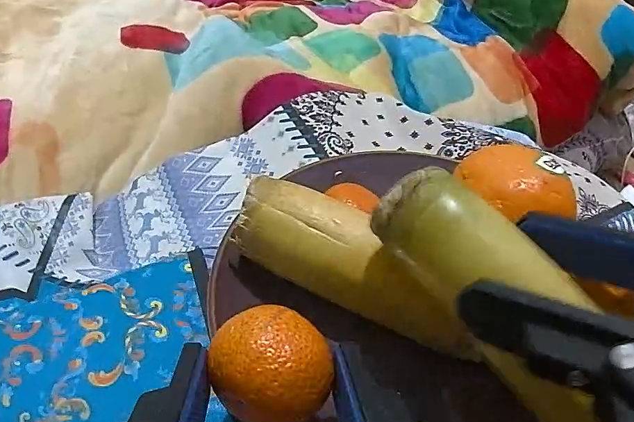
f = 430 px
The range from the camera to the bunched colourful blanket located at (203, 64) is 351 mm.
A gripper closing on the small orange needs an opening of about 35 mm.
Seen from the camera, the dark round plate lies at a depth of 180 mm.
In the real scene, the small orange located at (271, 367) and the bunched colourful blanket are separated by 319 mm, point to point.
The camera sees the small orange at a depth of 103 mm.
